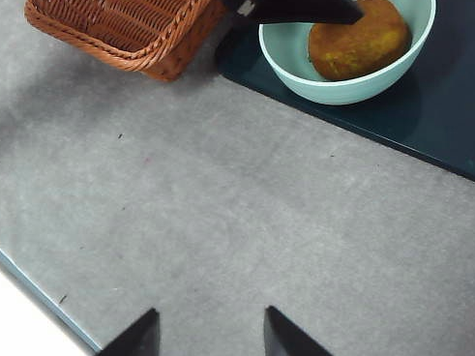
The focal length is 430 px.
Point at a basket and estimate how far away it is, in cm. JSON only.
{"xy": [149, 30], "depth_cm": 44.4}
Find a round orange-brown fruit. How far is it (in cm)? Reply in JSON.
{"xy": [344, 51], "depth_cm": 31.8}
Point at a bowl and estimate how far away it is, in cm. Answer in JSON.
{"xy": [282, 40], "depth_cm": 34.9}
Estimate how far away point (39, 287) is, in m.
0.38
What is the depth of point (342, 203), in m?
0.32
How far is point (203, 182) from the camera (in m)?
0.37
